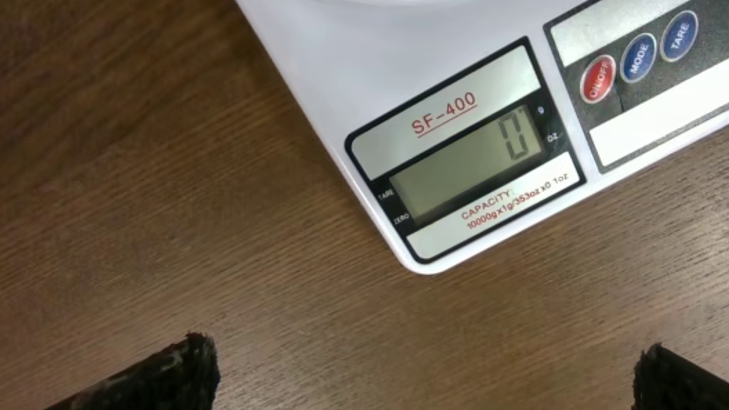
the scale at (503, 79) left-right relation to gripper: Right.
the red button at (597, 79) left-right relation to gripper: Right.
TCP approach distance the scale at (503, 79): 7.8cm.
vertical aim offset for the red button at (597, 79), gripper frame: Up by 4.6cm.
